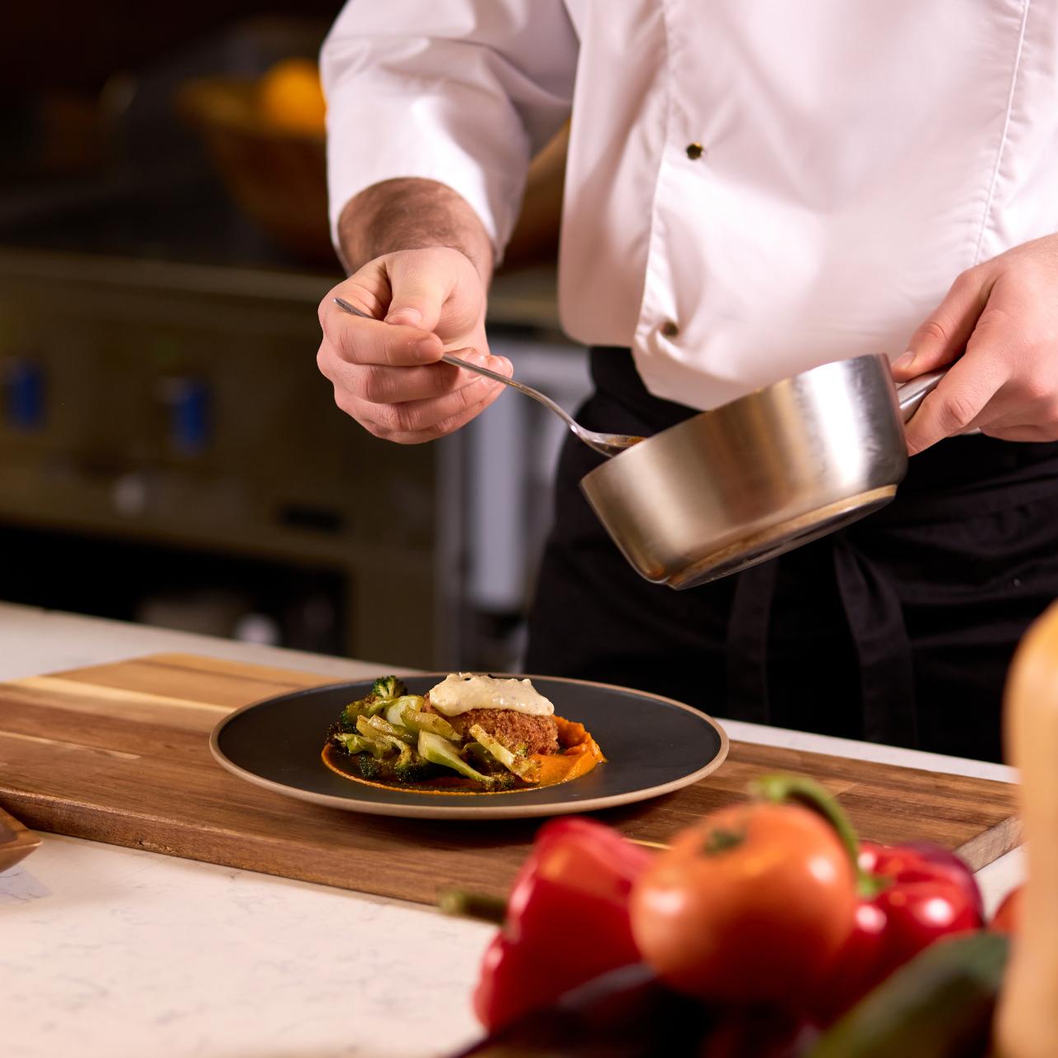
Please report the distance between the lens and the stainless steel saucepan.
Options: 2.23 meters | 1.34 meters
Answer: 1.34 meters
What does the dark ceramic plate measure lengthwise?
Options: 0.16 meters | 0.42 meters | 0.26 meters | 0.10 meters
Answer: 0.26 meters
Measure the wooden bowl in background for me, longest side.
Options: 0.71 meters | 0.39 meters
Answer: 0.39 meters
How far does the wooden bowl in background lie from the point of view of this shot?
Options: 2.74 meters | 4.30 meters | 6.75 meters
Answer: 2.74 meters
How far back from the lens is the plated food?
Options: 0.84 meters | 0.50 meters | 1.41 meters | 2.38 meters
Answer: 1.41 meters
